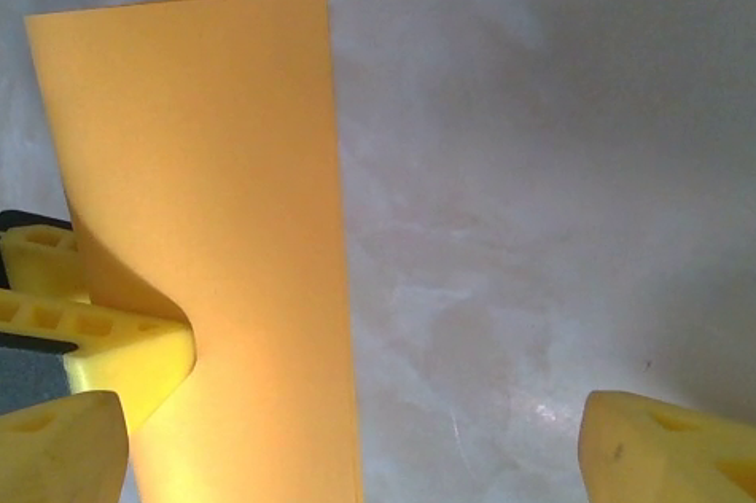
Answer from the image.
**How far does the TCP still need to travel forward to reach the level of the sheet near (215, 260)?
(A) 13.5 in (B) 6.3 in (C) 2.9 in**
C

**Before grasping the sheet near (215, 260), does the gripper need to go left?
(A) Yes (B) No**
A

